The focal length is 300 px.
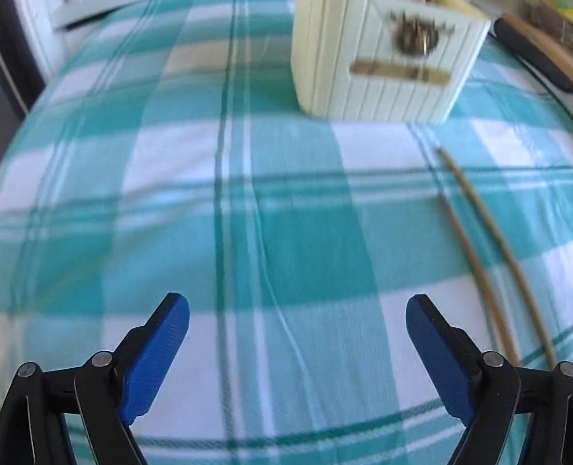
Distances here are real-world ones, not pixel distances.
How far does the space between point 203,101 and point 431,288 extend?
0.26m

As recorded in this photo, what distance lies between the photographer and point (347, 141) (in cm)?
24.3

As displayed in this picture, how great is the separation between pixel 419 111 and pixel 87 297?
1.039 ft

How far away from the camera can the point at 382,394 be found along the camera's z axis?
0.15 metres

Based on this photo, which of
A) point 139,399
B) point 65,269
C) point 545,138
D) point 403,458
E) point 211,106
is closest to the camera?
point 139,399

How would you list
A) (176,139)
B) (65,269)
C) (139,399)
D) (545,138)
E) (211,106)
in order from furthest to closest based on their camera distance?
1. (545,138)
2. (211,106)
3. (176,139)
4. (65,269)
5. (139,399)

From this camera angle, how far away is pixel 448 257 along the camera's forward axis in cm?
19.4

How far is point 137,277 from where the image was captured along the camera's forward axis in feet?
0.58

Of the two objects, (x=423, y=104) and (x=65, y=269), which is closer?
(x=65, y=269)

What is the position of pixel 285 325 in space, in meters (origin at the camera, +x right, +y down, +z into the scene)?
(-0.001, 0.055, 0.170)

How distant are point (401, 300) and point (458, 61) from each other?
203 millimetres

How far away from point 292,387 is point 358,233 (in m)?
0.11

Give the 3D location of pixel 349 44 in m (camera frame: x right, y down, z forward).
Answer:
(0.046, -0.138, 0.185)

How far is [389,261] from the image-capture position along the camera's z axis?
19.2cm

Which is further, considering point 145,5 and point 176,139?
point 145,5

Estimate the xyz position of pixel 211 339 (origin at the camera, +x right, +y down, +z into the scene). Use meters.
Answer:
(-0.044, 0.063, 0.162)

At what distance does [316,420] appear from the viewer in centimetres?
14.2

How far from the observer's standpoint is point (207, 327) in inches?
6.53

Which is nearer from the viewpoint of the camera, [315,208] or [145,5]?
[315,208]

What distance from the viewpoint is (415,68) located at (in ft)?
0.66

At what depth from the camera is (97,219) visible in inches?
7.72

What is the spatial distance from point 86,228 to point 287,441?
0.659 ft
